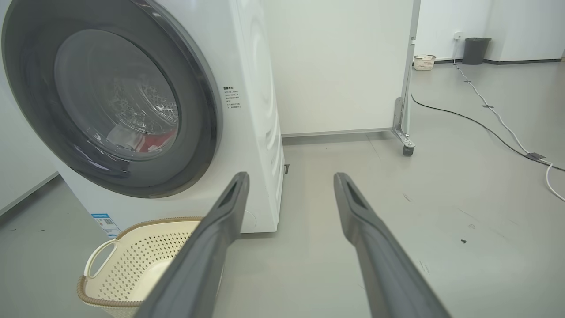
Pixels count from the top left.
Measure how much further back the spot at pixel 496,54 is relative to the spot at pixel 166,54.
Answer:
Approx. 1.704 m.
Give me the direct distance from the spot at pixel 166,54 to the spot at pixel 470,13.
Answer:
Approx. 3.008 m.
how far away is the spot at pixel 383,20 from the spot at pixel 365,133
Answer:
Approx. 0.539 m.
